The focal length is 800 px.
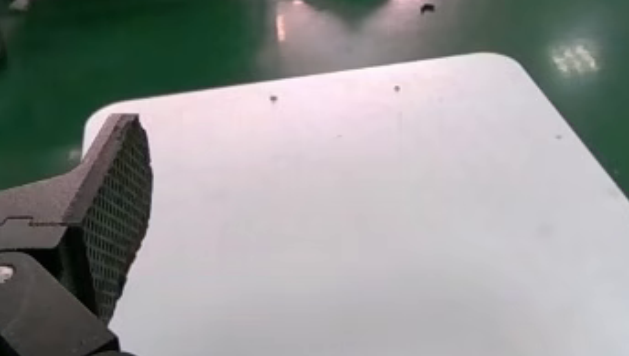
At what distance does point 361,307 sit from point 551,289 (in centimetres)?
16.8

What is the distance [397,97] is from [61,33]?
5.486 ft

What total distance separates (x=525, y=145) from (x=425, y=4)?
1.546 m

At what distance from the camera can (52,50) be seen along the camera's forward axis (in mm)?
2271

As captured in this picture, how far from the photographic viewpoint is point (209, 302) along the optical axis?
71.7 cm

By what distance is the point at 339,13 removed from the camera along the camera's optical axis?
7.629 feet

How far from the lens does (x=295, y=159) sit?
0.865 metres

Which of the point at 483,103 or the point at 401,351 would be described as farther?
the point at 483,103

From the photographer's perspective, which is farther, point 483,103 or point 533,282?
point 483,103

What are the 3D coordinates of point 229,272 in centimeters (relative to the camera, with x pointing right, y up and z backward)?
(-7.7, -8.5, -74.4)

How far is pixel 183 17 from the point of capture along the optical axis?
2.390m

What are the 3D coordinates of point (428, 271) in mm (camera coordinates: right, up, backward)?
(104, -83, -728)

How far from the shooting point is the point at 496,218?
0.776 metres

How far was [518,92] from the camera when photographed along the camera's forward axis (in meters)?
0.939

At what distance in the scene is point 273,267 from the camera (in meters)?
0.746

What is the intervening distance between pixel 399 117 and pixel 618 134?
106.2 cm

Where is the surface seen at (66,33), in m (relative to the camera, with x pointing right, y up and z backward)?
(-0.728, 0.428, -2.348)

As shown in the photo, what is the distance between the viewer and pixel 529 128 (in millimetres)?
883

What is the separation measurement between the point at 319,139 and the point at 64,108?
1301 millimetres

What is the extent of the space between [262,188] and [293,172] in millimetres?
40
